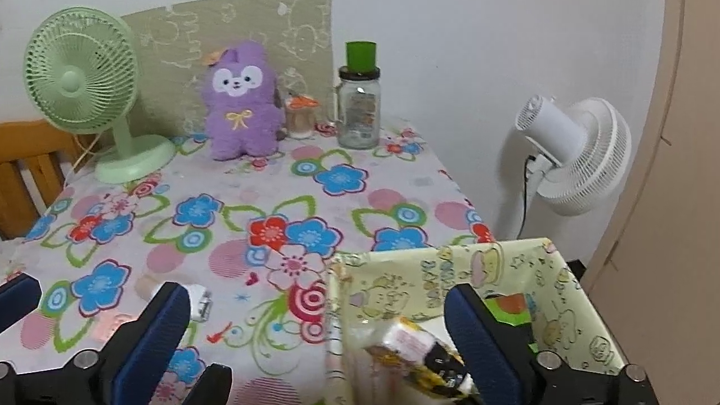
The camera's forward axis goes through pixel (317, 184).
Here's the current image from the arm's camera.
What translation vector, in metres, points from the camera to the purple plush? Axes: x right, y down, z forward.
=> [-0.127, -0.154, 0.573]
